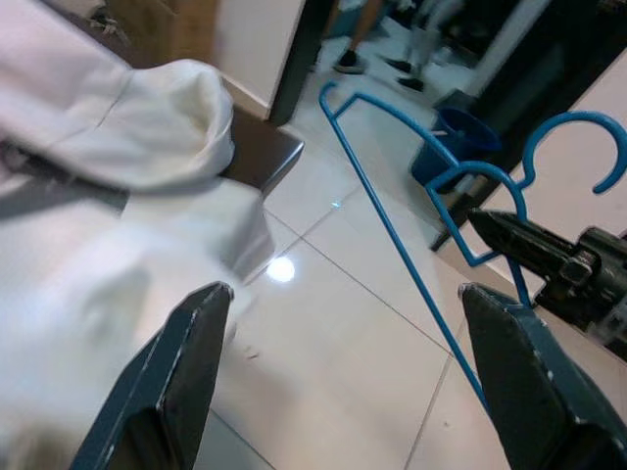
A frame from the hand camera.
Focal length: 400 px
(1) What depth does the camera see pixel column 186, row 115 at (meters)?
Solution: 0.279 m
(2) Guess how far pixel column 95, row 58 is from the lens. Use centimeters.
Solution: 25.8 cm
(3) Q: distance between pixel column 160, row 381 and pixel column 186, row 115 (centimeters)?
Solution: 24.5 cm
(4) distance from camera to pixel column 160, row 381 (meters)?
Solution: 0.070 m
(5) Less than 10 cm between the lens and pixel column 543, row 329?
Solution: yes
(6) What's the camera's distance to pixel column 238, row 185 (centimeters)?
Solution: 27.9 cm
